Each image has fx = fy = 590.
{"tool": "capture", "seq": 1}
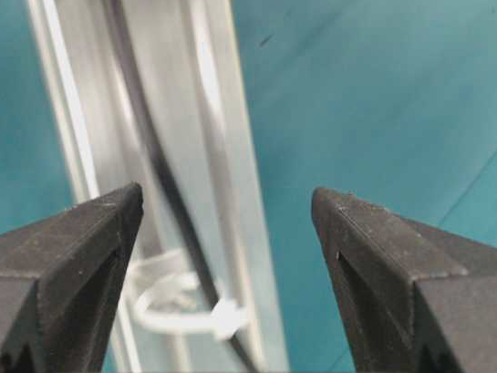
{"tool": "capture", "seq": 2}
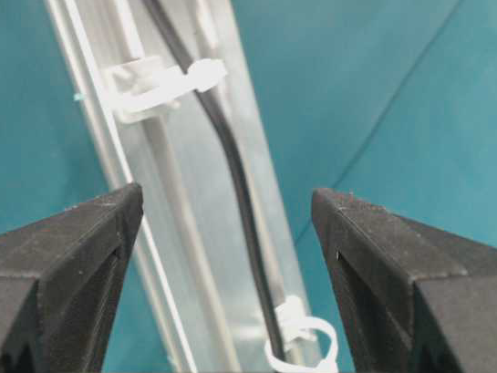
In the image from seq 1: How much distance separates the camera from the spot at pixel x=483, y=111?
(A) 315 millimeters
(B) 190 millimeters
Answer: A
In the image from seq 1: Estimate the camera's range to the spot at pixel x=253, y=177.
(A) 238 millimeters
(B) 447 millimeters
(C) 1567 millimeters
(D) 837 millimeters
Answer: A
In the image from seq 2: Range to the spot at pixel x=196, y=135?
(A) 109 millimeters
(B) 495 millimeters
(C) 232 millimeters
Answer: C
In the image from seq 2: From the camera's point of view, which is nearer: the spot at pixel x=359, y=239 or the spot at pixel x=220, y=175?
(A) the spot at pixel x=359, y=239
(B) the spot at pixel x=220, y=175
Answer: A
